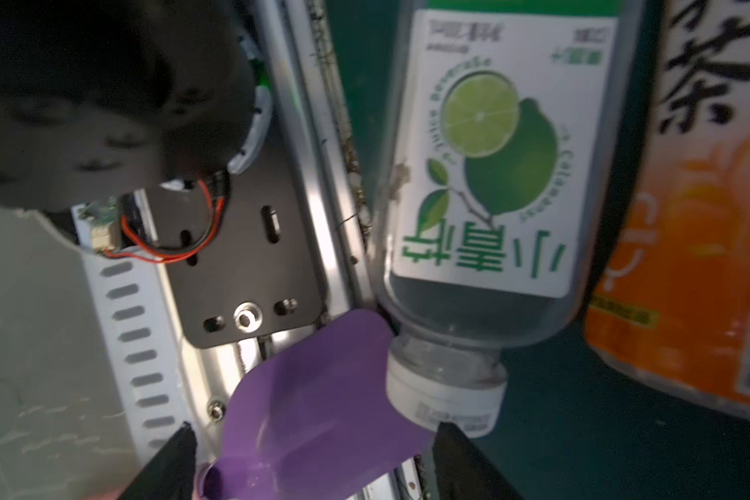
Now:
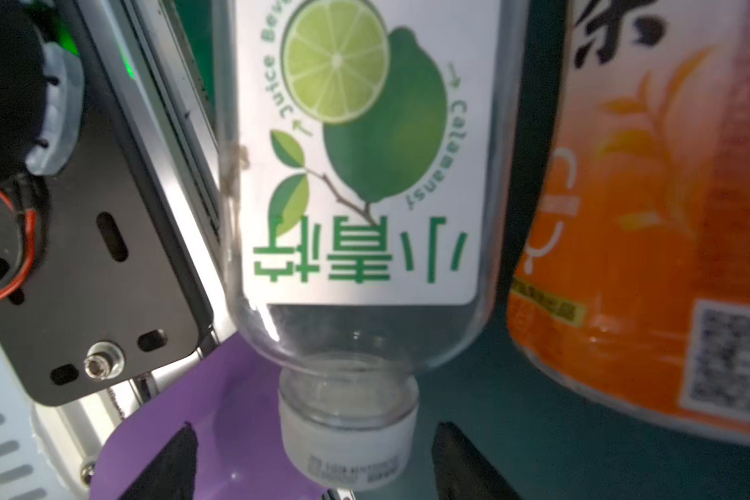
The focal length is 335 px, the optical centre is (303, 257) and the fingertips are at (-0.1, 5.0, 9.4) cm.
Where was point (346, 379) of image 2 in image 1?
[453, 345]
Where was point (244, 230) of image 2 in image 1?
[399, 223]
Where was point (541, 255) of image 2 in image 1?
[620, 275]
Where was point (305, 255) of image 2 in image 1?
[440, 246]
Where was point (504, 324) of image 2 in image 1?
[582, 333]
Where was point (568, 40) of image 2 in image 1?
[654, 113]
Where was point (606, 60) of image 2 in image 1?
[685, 131]
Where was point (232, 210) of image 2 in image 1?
[393, 208]
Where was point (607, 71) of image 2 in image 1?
[686, 139]
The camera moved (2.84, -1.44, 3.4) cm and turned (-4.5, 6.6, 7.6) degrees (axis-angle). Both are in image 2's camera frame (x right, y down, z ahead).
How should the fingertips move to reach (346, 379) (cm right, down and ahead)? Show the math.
Same point in image 1: (453, 345)
Lens distortion: small
With the camera's turn undone = (453, 345) rotated by (4.5, -6.6, -7.6) degrees = (415, 297)
Parallax in y = 297 − 379 = -82 px
Pixels from centre = 297 − 257 = 40 px
Depth = (focal length × move down − pixels from centre × move ahead) / parallax = (335 × (-1.44) − 40 × 3.4) / (-82) = (-482.4 − 136) / (-82) = -618.4 / (-82) = 7.5 cm
Right of the camera = (x − centre x) × depth / focal length = (346 − 303) × 7.5 / 335 = 1.0 cm
Down from the camera = (y − centre y) × depth / focal length = (379 − 257) × 7.5 / 335 = 2.7 cm
From the fingertips = (right, down, depth) − fingertips = (1.0, 2.7, 7.5) − (-0.1, 5.0, 9.4) = (1.1, -2.3, -1.9) cm
Between the fingers? no
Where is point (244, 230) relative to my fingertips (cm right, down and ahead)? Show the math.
Same point in image 1: (399, 223)
Lens distortion: small
With the camera's turn undone = (399, 223) rotated by (4.5, -6.6, -7.6) degrees = (352, 188)
Parallax in x = 352 − 244 = 108 px
Pixels from centre = 352 − 303 = 49 px
Depth = (focal length × move right − pixels from centre × move ahead) / parallax = (335 × 2.84 − 49 × 3.4) / 108 = (951.4 − 166.6) / 108 = 784.8 / 108 = 7.3 cm
Right of the camera = (x − centre x) × depth / focal length = (244 − 303) × 7.3 / 335 = -1.3 cm
Down from the camera = (y − centre y) × depth / focal length = (230 − 257) × 7.3 / 335 = -0.6 cm
From the fingertips = (right, down, depth) − fingertips = (-1.3, -0.6, 7.3) − (-0.1, 5.0, 9.4) = (-1.2, -5.6, -2.1) cm
Between the fingers? no
